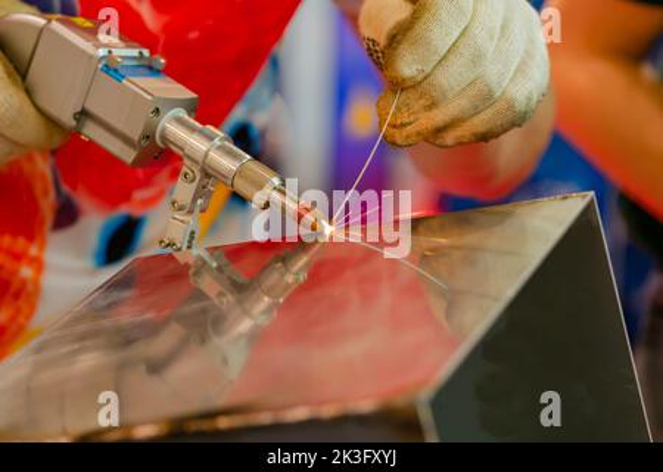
Could you figure out which of the welding tip and point (2, 339) is farther away? -> point (2, 339)
Could you figure out which of point (637, 22) and the metal nozzle is farther away? -> point (637, 22)
Could you figure out which of point (258, 105) and point (133, 382) is farther away? -> point (258, 105)
distance the welding tip at pixel (301, 213) and the metal nozzle at pixel (234, 168) -> 4.5 centimeters
